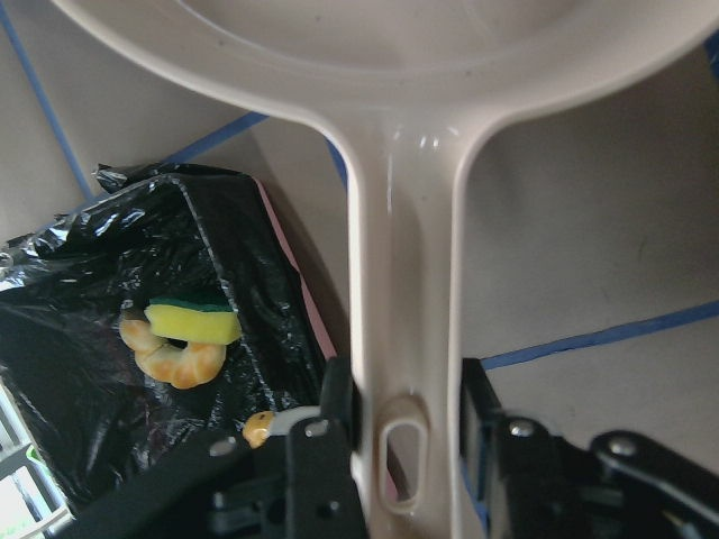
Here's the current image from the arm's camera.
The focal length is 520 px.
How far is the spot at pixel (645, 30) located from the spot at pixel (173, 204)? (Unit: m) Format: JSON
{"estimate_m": 0.334}
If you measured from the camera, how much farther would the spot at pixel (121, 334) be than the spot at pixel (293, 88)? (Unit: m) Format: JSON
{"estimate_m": 0.320}
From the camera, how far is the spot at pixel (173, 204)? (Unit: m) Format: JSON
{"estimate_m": 0.389}
